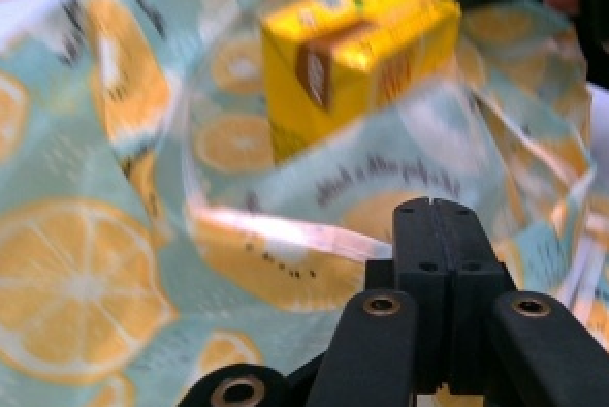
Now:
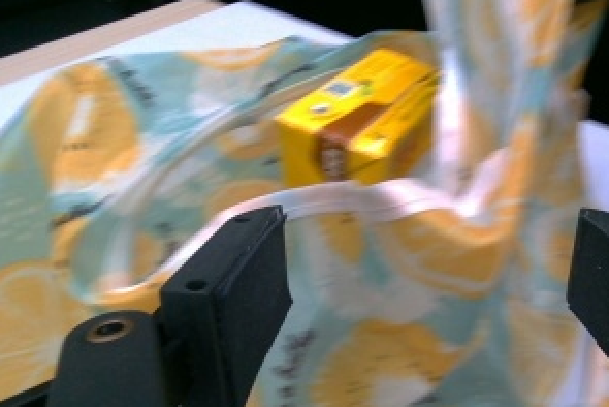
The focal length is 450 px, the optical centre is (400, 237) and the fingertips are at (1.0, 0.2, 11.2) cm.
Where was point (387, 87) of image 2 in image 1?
[381, 8]
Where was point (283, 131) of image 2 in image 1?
[267, 36]
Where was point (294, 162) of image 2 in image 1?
[280, 75]
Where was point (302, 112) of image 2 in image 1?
[287, 15]
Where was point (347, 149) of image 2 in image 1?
[330, 59]
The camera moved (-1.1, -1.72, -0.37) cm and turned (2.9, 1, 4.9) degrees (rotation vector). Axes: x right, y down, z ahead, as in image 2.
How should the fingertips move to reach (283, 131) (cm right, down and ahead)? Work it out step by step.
Match in image 1: (267, 36)
Lens distortion: small
Corrected for the turn = (267, 36) rotated by (-2.9, -1, -4.9) degrees = (246, 74)
Parallax in y = 74 - 131 = -57 px
Pixels from centre = 74 - 237 = -163 px
Depth = (focal length × move down - pixels from centre × move ahead) / parallax = (450 × (-1.72) - (-163) × (-0.37)) / (-57) = (-774 - 60.31) / (-57) = -834.31 / (-57) = 14.6 cm
Right of the camera = (x - centre x) × depth / focal length = (283 - 400) × 14.6 / 450 = -3.8 cm
Down from the camera = (y - centre y) × depth / focal length = (131 - 237) × 14.6 / 450 = -3.4 cm
From the fingertips = (right, down, depth) - fingertips = (-3.8, -3.4, 14.6) - (1.0, 0.2, 11.2) = (-4.8, -3.6, 3.4) cm
Would the fingertips close on that exact spot? no
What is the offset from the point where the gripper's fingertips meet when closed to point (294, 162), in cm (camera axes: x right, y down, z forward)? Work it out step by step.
Match in image 1: (280, 75)
Lens distortion: small
Corrected for the turn = (280, 75) rotated by (-2.9, -1, -4.9) degrees = (261, 110)
Parallax in y = 110 - 162 = -52 px
Pixels from centre = 110 - 237 = -127 px
Depth = (focal length × move down - pixels from centre × move ahead) / parallax = (450 × (-1.72) - (-127) × (-0.37)) / (-52) = (-774 - 46.99) / (-52) = -820.99 / (-52) = 15.8 cm
Right of the camera = (x - centre x) × depth / focal length = (294 - 400) × 15.8 / 450 = -3.7 cm
Down from the camera = (y - centre y) × depth / focal length = (162 - 237) × 15.8 / 450 = -2.6 cm
From the fingertips = (right, down, depth) - fingertips = (-3.7, -2.6, 15.8) - (1.0, 0.2, 11.2) = (-4.7, -2.8, 4.6) cm
Would the fingertips close on that exact spot? no
